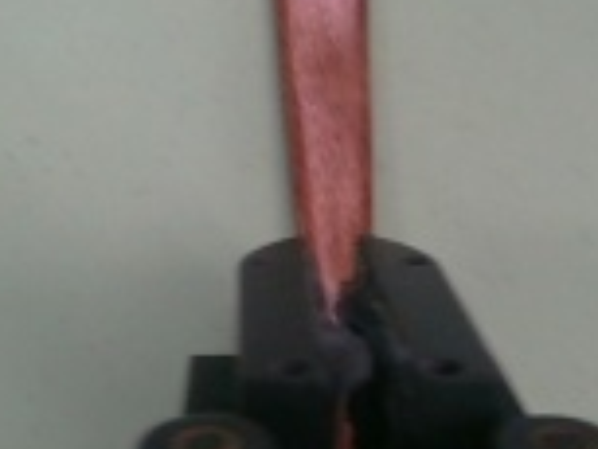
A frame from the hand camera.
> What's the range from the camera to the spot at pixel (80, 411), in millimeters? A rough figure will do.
around 142 mm
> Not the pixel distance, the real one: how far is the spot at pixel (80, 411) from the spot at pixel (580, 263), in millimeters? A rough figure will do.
around 87 mm
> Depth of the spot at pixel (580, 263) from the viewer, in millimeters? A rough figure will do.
around 141 mm
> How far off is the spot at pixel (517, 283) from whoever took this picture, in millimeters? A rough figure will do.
around 141 mm
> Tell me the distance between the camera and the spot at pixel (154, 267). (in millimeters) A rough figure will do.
around 144 mm
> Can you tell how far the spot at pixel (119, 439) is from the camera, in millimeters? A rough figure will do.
around 141 mm
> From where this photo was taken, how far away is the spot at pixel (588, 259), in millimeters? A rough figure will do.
around 141 mm
